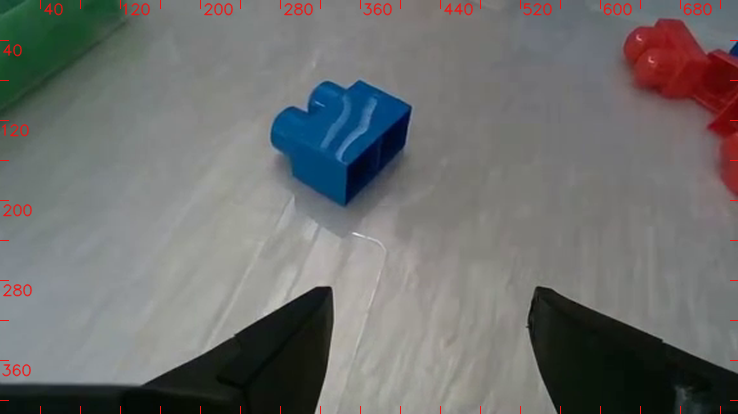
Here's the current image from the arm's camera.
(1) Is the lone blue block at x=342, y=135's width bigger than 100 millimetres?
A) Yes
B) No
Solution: B
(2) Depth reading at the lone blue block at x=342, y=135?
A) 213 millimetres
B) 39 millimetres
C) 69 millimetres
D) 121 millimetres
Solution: A
